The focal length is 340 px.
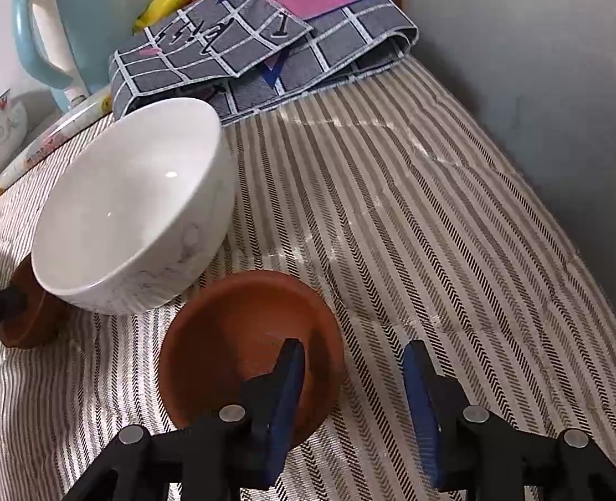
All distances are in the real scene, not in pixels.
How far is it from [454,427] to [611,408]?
0.351 ft

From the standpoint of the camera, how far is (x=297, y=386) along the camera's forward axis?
0.316 ft

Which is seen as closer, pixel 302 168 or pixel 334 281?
pixel 334 281

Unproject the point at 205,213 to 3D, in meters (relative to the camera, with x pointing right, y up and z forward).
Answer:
(-0.042, 0.015, 0.134)

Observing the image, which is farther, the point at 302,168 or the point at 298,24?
the point at 298,24

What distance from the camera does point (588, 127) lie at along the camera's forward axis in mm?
206

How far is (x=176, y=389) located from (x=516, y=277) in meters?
0.157

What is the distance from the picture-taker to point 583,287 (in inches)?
4.99

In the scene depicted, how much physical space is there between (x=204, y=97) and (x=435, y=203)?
19.9cm

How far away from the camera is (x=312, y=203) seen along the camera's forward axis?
185 mm

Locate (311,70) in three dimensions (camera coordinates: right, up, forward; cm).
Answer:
(-0.1, 14.1, 24.2)

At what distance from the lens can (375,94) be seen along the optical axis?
23.1 cm

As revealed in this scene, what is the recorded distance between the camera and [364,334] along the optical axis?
14.1 centimetres

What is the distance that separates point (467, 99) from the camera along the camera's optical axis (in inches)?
15.35

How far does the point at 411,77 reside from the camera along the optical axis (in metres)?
0.237

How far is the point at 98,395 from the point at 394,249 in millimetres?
180

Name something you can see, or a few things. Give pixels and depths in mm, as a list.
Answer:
- white bowl (132,212): 188 mm
